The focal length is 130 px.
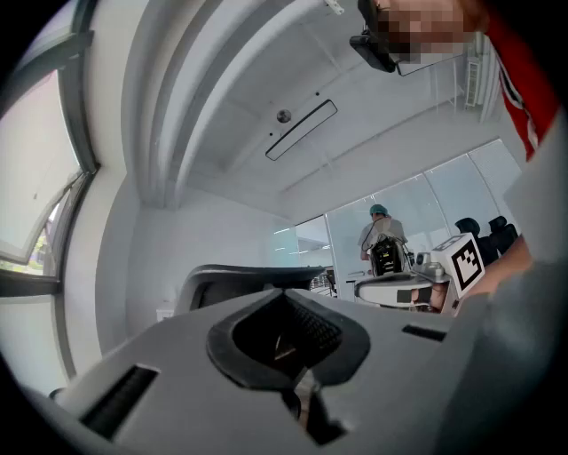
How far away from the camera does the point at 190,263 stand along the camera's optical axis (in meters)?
1.834

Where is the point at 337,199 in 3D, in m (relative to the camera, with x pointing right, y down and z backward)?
(1.197, -0.625, -2.865)

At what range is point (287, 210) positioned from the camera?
384.0 cm

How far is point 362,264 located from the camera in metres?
2.319

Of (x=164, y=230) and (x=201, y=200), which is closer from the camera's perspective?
(x=164, y=230)

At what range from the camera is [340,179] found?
2.841m

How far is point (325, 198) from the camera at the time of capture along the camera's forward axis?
3077 millimetres

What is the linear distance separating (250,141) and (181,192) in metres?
1.702

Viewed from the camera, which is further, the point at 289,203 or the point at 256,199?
the point at 289,203

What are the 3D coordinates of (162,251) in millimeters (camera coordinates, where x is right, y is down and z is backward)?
(-1812, 369, -1578)

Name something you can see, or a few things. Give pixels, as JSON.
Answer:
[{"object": "person", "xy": [382, 239]}]

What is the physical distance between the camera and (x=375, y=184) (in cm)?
231.2

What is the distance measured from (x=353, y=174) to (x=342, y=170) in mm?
307

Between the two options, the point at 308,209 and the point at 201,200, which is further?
the point at 308,209

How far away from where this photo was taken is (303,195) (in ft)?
11.490

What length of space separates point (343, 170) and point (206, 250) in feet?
10.670

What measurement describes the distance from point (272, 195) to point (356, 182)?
2129 mm

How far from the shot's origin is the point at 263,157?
9.268ft
